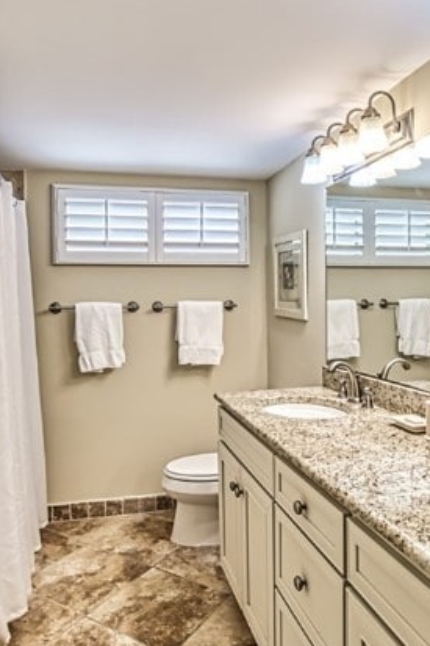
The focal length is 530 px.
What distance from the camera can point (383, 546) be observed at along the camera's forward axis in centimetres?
97

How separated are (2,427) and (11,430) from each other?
0.15 meters

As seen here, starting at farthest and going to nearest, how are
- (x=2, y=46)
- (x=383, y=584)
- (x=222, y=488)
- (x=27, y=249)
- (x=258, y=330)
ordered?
(x=258, y=330) → (x=27, y=249) → (x=222, y=488) → (x=2, y=46) → (x=383, y=584)

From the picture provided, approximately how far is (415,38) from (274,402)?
144 centimetres

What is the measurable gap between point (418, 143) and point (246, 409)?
1.20 meters

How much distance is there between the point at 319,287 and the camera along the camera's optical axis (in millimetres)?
2719

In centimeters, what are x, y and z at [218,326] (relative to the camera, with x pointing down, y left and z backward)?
(3, -3, -337)

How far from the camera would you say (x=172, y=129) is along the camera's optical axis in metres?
2.57

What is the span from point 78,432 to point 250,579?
175cm

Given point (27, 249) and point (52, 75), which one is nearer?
point (52, 75)

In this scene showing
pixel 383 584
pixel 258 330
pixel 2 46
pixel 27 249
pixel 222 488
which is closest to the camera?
pixel 383 584

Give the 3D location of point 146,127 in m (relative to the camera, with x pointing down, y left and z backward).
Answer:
(-0.90, 0.32, -2.55)

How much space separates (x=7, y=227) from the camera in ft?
8.20

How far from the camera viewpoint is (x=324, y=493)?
1238 millimetres

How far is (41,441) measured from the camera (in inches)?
118

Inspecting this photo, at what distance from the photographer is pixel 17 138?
106 inches

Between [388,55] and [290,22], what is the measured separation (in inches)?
16.9

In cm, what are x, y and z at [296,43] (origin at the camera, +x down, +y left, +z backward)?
(-91, -27, -178)

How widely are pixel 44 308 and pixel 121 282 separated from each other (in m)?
0.48

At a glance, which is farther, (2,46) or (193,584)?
(193,584)

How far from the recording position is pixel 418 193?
2024 mm

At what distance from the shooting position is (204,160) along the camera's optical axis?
3091 mm

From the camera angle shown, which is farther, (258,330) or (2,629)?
(258,330)
